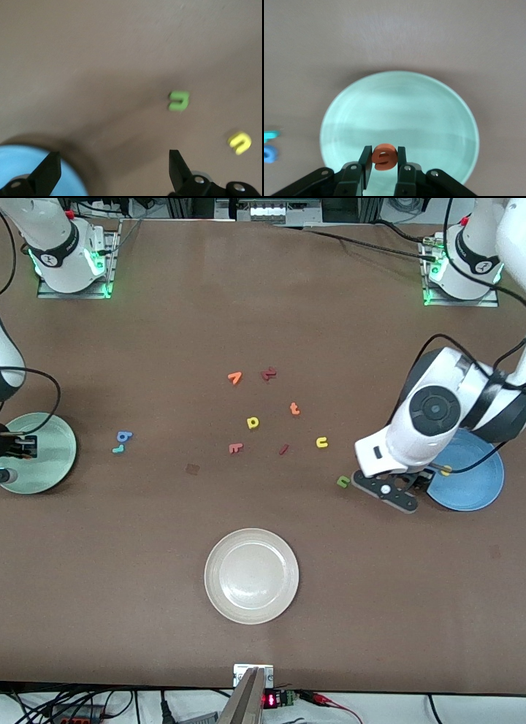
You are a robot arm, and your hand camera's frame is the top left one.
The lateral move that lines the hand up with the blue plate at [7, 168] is 16.2 cm left.
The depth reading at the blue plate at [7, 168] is 26.2 cm.
